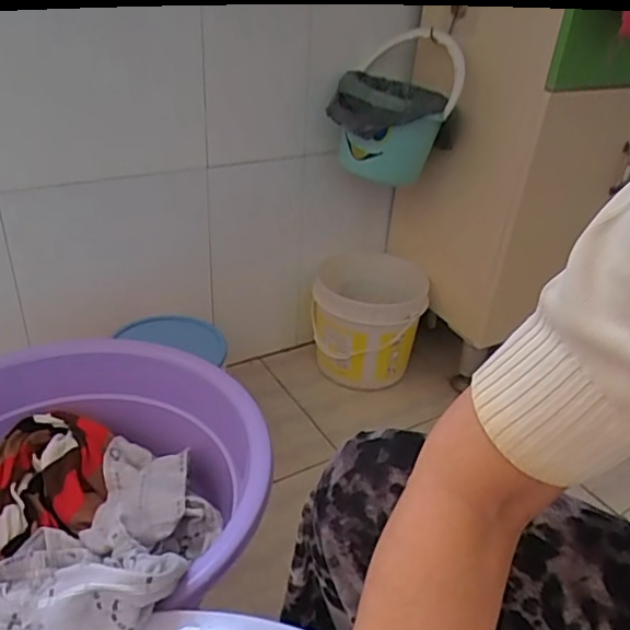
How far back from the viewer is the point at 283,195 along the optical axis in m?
1.073

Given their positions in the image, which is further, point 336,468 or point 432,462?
point 336,468

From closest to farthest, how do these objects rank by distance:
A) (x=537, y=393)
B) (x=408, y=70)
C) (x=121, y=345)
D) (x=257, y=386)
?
(x=537, y=393)
(x=121, y=345)
(x=408, y=70)
(x=257, y=386)

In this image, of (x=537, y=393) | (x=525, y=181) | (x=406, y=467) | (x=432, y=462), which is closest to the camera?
(x=537, y=393)

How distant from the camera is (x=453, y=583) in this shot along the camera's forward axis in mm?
277

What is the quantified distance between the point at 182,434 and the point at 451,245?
1.894ft

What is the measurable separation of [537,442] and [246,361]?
0.991 m

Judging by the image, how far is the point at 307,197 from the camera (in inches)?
43.40

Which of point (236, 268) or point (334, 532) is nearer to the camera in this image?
point (334, 532)

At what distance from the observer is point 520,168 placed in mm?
870

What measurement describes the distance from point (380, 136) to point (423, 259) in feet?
0.949

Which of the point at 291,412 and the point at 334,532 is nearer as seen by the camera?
the point at 334,532

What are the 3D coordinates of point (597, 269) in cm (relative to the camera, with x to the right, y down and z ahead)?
(11.5, -1.8, 25.1)

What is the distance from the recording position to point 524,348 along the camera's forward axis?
0.912ft

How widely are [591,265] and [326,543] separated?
8.73 inches

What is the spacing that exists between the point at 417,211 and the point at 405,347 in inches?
9.56

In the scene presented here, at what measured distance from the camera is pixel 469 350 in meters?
1.109

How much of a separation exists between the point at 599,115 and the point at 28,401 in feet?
2.779

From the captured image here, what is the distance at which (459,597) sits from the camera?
0.278 m

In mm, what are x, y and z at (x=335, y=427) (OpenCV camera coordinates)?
(36, 197, 1083)

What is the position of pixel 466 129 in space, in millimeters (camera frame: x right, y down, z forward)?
(225, -275, 912)

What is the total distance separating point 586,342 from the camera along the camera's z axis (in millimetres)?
250

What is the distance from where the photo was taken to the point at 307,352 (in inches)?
48.99
